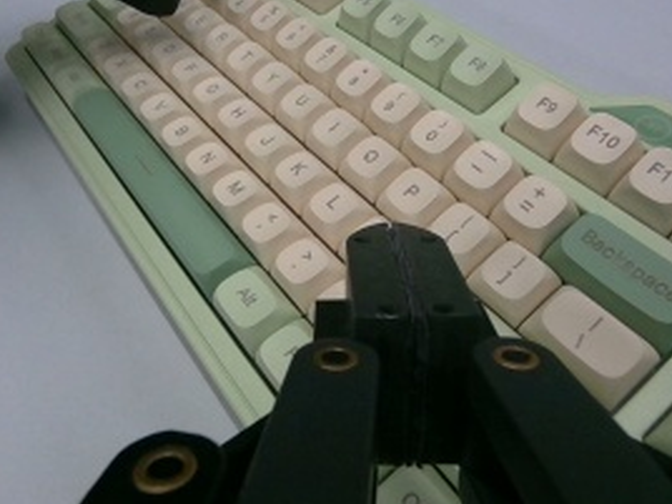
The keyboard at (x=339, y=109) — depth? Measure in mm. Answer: I'd estimate 182 mm.
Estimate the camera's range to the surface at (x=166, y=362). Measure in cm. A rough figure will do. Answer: Around 18 cm.
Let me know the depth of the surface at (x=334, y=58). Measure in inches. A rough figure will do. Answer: That's 8 in.
